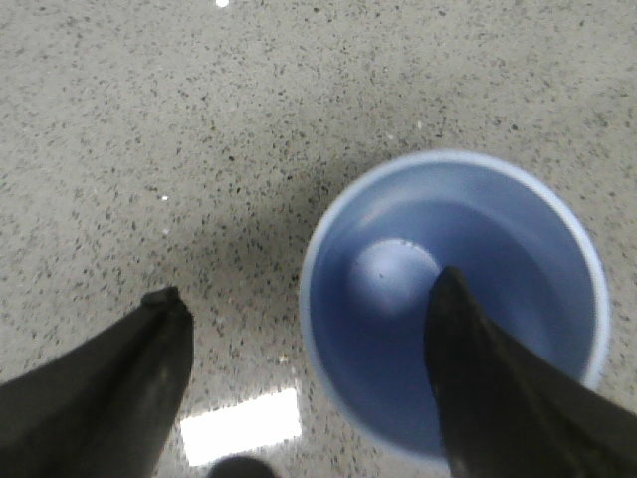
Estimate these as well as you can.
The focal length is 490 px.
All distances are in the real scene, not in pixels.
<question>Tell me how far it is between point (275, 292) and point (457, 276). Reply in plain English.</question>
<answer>distance from point (275, 292) to point (457, 276) is roughly 0.136 meters</answer>
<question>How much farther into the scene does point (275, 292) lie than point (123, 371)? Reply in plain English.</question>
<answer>The depth gap between point (123, 371) and the farther point (275, 292) is 0.150 meters.</answer>
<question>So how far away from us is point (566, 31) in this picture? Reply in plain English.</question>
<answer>Looking through the camera, point (566, 31) is about 0.248 meters away.</answer>
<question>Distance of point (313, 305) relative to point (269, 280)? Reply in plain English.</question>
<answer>Taking depth into account, point (269, 280) and point (313, 305) are 0.101 meters apart.</answer>
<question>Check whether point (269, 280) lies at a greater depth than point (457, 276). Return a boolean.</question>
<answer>true</answer>
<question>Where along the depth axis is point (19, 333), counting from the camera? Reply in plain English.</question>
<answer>The estimated depth of point (19, 333) from the camera is 0.231 meters.</answer>
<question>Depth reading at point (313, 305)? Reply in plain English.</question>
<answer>From the viewpoint of this photo, point (313, 305) is 0.134 meters away.</answer>
